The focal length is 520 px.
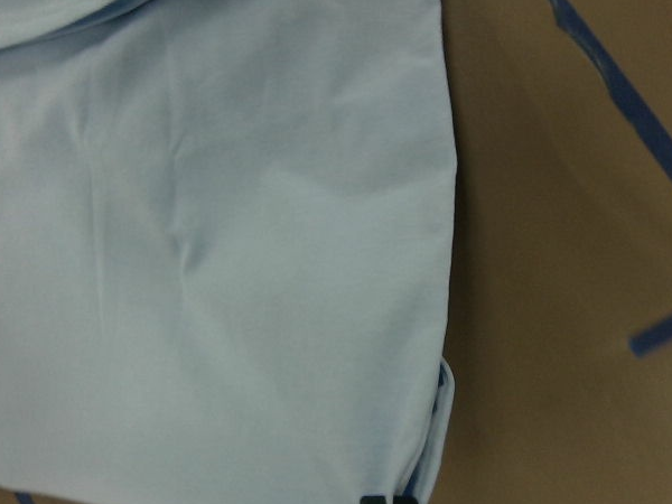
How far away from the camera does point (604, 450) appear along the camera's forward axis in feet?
0.769

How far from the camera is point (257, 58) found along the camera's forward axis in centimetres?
26.2

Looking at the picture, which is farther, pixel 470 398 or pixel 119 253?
pixel 119 253

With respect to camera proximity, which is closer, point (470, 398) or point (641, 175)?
point (641, 175)

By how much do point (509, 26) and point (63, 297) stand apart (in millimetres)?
273

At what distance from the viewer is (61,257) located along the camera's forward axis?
11.62 inches

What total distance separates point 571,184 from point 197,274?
7.48 inches

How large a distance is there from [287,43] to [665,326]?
0.220 meters

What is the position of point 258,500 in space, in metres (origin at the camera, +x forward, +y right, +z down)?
(0.256, -0.038, 0.122)

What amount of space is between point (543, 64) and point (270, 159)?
0.449 ft

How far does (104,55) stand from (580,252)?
26.4 centimetres

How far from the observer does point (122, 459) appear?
286 millimetres

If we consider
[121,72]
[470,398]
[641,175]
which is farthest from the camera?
[121,72]

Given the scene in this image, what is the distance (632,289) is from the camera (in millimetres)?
228

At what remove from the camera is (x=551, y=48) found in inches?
9.04

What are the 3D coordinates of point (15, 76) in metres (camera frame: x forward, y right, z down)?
(0.296, -0.182, -0.100)

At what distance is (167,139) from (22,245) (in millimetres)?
108

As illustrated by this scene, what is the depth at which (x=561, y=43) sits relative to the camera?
22.8 cm

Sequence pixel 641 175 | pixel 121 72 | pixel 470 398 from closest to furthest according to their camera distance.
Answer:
pixel 641 175 < pixel 470 398 < pixel 121 72

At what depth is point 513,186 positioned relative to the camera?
237mm

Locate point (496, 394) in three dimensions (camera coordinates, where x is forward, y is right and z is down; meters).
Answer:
(0.244, 0.076, 0.068)

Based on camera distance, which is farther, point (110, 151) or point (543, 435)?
point (110, 151)

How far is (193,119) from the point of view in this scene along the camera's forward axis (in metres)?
0.274
